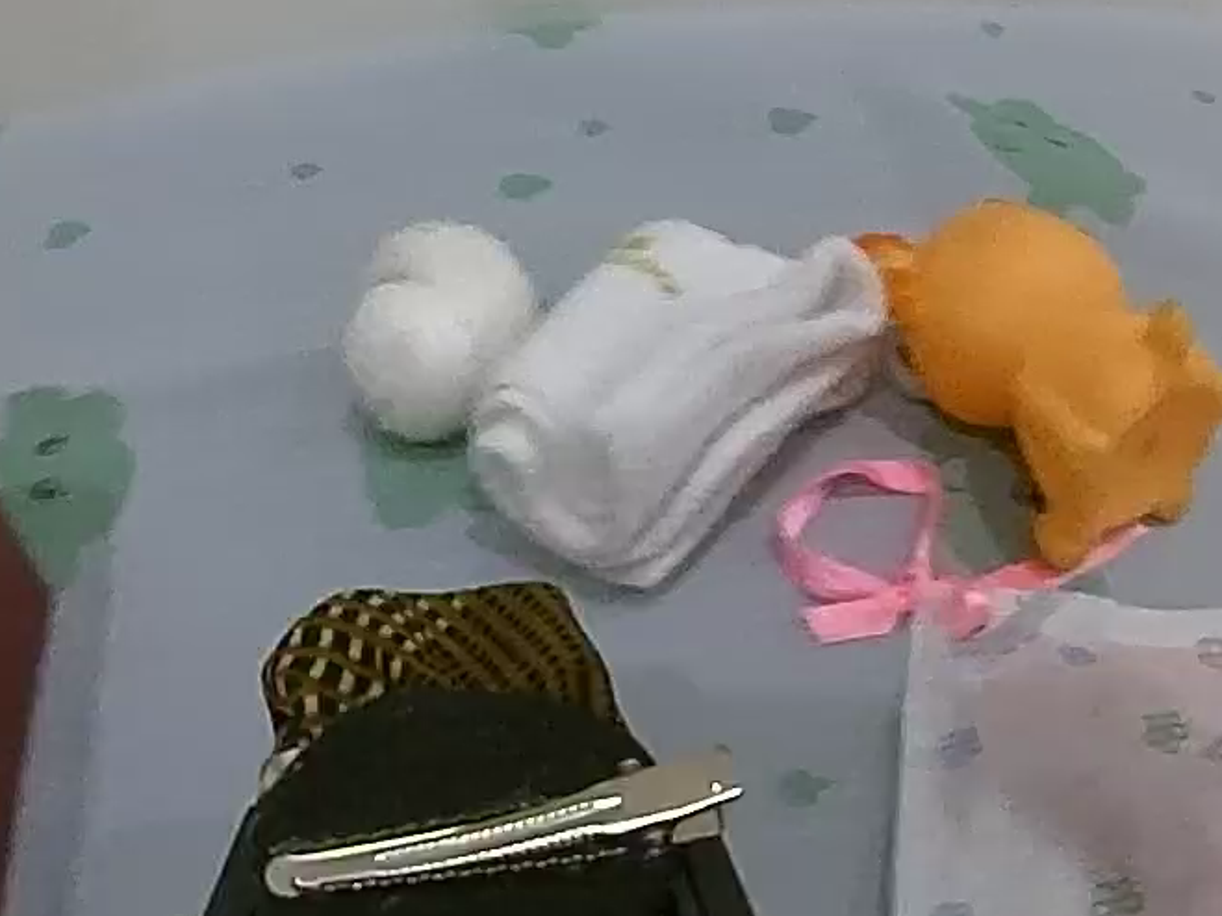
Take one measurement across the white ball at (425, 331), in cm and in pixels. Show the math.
Physical size ≈ 4.5 cm
Edge pixels: (370, 414), (491, 234)
Size in pixels = √((491 − 370)² + (414 − 234)²) = 217 px
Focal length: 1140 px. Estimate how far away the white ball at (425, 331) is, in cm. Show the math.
Depth = focal length × physical size / size in pixels = 1140 × 4.5 / 217 = 23.6 cm
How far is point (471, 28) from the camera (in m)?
0.34
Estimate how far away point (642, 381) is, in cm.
19.5
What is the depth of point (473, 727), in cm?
11.4
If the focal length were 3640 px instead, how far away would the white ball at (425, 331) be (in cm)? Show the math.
Depth = focal length × physical size / size in pixels = 3640 × 4.5 / 217 = 75.5 cm
